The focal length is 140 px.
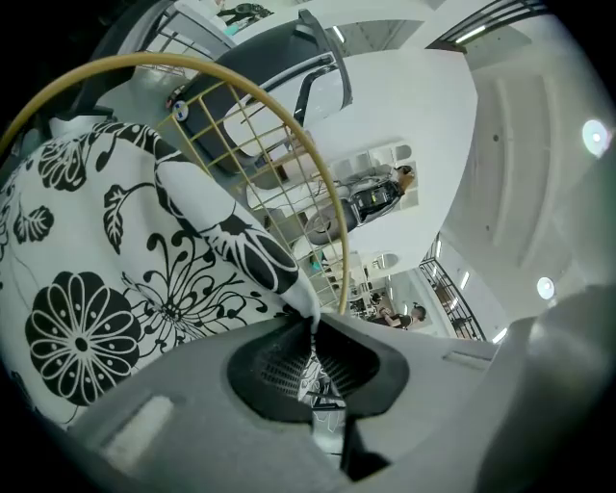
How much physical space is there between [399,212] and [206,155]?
7.967ft

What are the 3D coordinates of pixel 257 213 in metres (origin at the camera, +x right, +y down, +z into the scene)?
(-0.454, -0.271, 1.210)

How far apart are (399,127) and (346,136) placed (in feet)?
2.446

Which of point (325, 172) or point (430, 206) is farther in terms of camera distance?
point (430, 206)

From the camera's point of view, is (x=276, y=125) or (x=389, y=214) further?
(x=389, y=214)

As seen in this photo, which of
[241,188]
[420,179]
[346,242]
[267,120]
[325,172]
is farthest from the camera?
[420,179]

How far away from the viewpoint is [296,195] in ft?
3.764

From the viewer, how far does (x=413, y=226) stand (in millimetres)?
2138

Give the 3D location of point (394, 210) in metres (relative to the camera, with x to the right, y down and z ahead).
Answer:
(1.285, -0.518, 2.002)

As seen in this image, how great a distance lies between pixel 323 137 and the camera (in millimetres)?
1583

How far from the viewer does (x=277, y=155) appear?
1.252 m

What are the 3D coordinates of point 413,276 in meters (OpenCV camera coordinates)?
(3.528, 1.108, 4.276)

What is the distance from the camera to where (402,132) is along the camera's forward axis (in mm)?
1426

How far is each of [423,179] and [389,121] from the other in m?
0.948

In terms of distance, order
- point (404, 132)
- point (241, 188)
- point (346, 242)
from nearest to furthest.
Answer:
point (346, 242) < point (241, 188) < point (404, 132)

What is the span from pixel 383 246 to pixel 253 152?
238.2 cm

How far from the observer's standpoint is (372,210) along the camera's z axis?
1126 mm

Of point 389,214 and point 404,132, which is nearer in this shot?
point 404,132

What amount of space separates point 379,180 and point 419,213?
1.514 m

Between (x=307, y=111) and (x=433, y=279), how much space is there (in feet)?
19.842

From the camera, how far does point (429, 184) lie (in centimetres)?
173.3

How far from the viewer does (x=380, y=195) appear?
1071 millimetres

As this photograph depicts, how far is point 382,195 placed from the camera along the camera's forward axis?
106.9 cm
